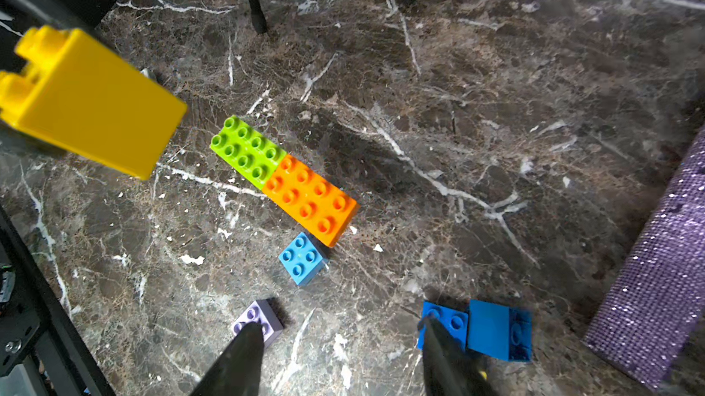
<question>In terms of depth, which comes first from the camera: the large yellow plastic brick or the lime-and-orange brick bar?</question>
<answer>the large yellow plastic brick</answer>
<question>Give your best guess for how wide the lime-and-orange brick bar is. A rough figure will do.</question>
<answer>3cm</answer>
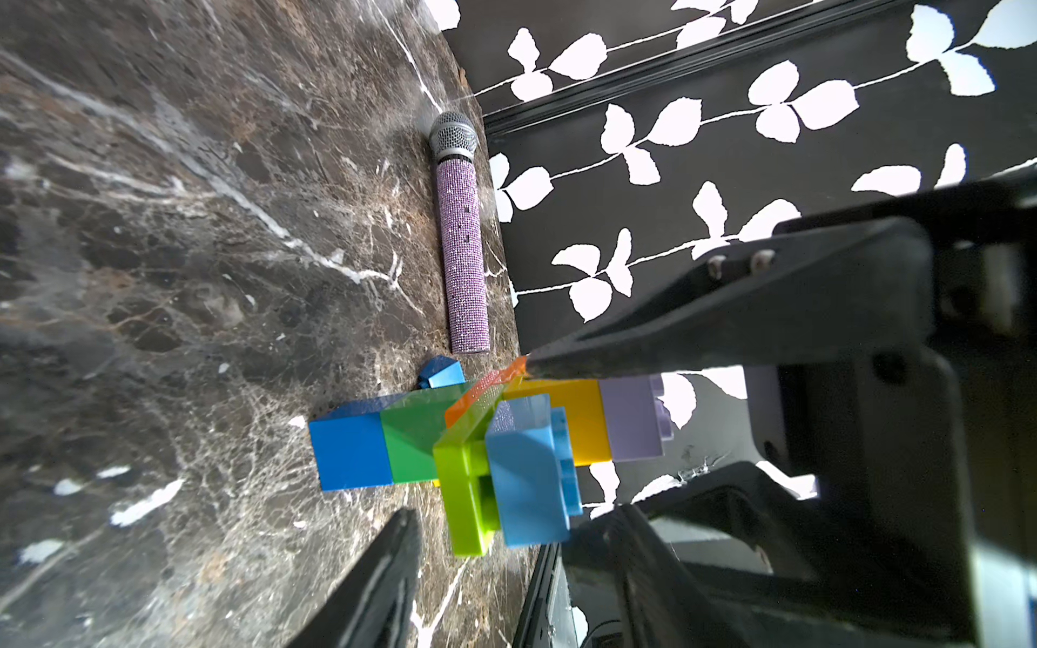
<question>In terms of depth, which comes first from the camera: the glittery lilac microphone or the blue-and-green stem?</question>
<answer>the blue-and-green stem</answer>
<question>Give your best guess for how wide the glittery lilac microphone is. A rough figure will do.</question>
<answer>4cm</answer>
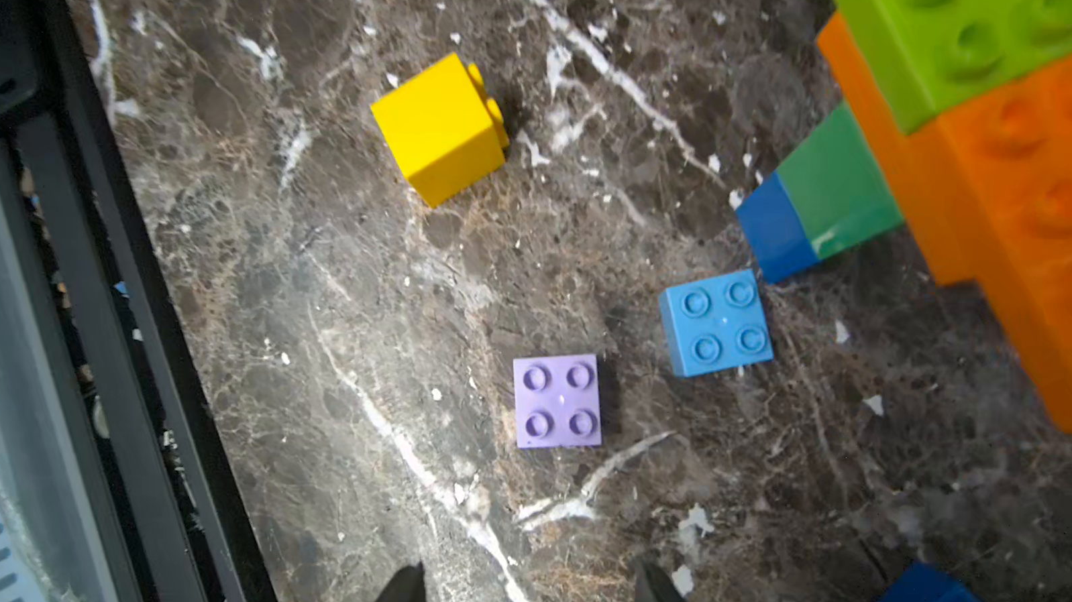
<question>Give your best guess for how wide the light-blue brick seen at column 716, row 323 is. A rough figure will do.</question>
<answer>4cm</answer>
